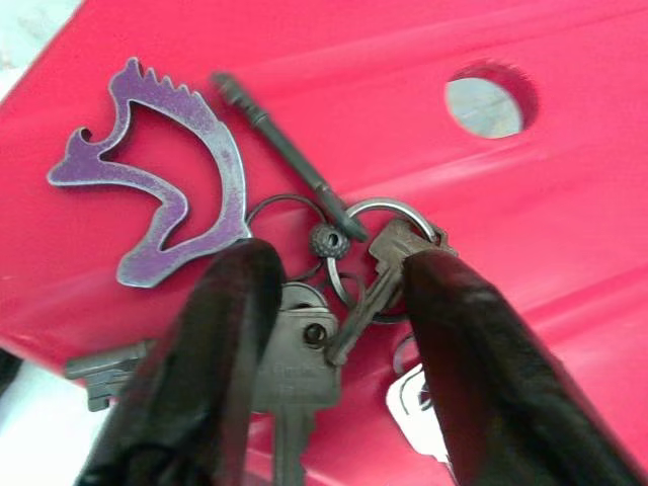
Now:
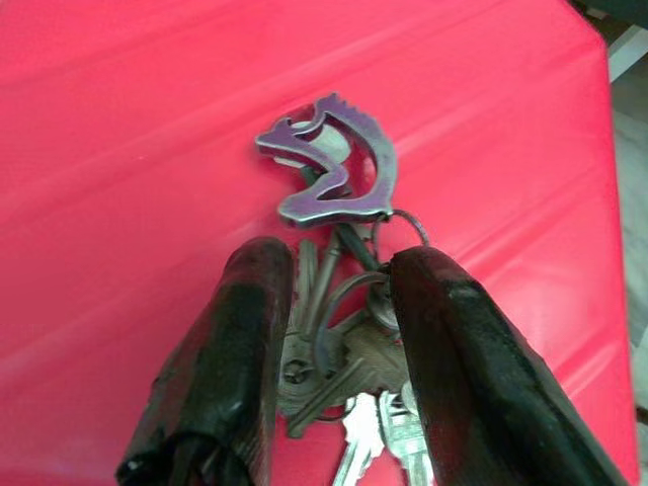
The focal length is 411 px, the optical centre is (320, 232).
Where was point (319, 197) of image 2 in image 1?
moved
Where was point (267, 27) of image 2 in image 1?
out of view
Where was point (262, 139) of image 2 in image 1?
moved
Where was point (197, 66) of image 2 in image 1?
out of view
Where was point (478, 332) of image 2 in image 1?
on the gripper
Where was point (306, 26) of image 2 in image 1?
out of view
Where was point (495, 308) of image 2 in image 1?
on the gripper
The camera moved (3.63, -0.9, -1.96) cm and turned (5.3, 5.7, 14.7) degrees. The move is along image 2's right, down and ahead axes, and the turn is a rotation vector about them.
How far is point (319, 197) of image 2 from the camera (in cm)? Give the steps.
Same point in image 1: it moved, so can't triangulate
Estimated depth ≈ 12.1 cm
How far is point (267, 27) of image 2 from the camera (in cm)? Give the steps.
Same point in image 1: out of view, so can't triangulate
Estimated depth ≈ 15.2 cm
